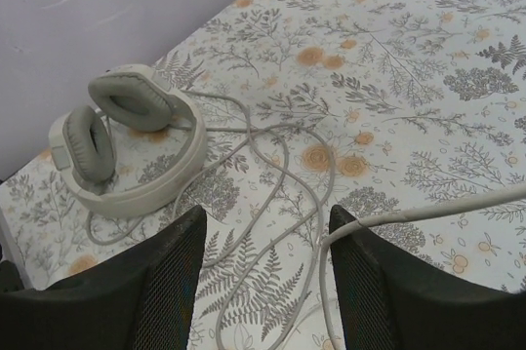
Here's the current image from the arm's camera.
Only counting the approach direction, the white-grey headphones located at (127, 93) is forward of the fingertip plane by thirty centimetres.
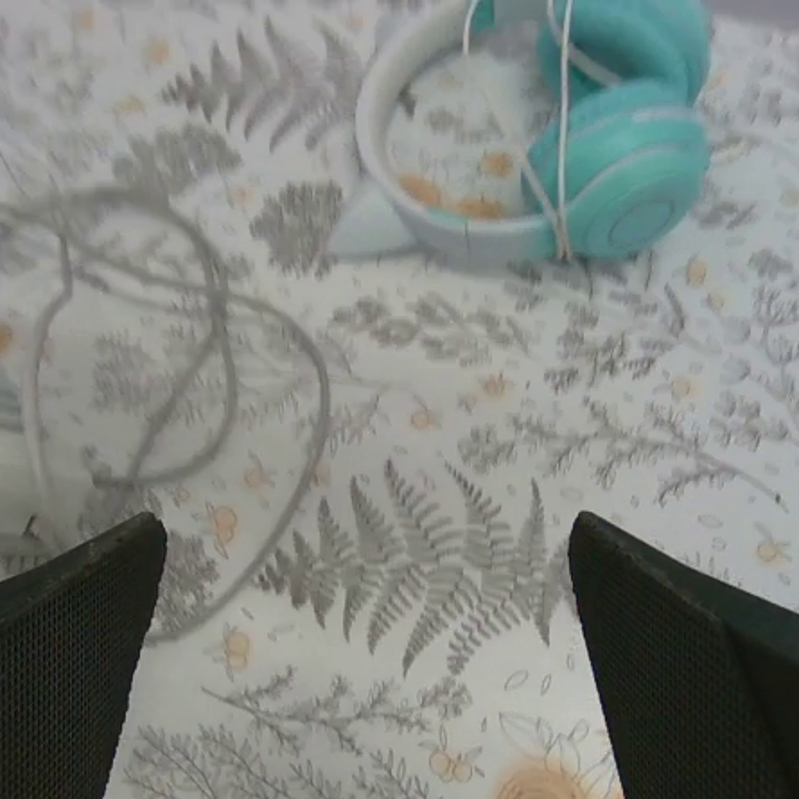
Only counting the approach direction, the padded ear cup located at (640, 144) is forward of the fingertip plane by twenty-two centimetres.
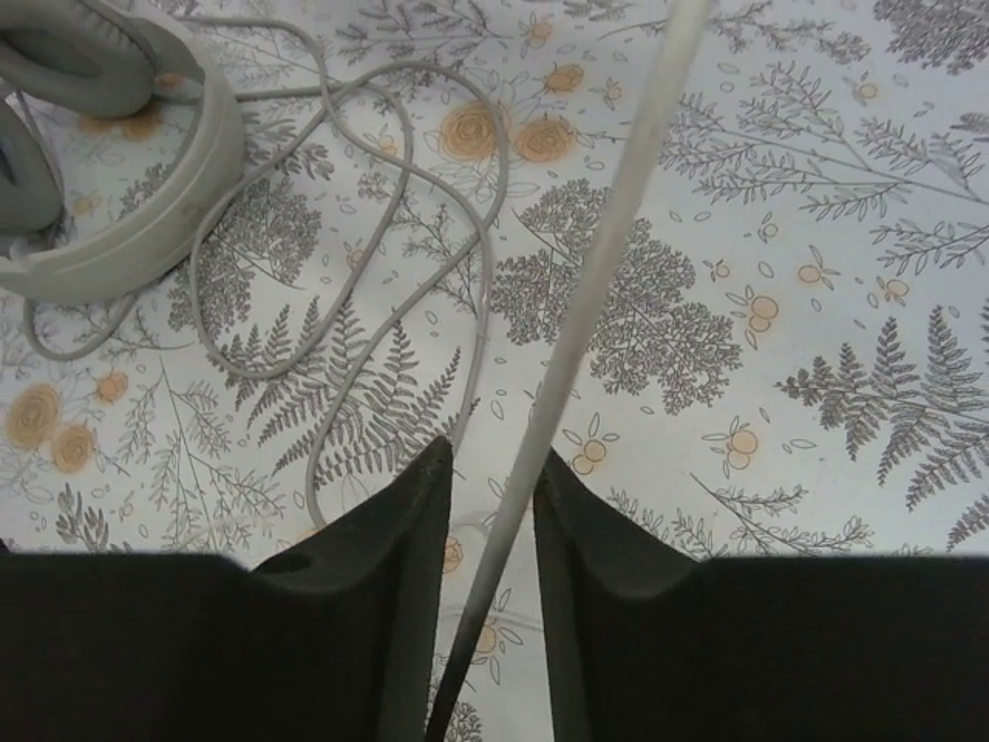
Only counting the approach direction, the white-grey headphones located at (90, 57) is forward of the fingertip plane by twenty-nine centimetres.
